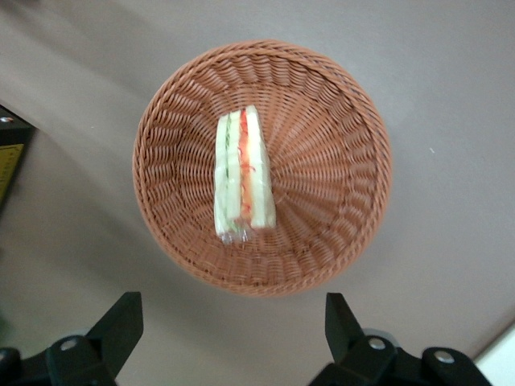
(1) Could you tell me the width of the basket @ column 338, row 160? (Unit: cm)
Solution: about 28.8 cm
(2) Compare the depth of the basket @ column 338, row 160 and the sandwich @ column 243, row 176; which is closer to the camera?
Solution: the sandwich
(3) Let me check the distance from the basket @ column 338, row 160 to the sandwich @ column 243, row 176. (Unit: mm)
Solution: about 129 mm
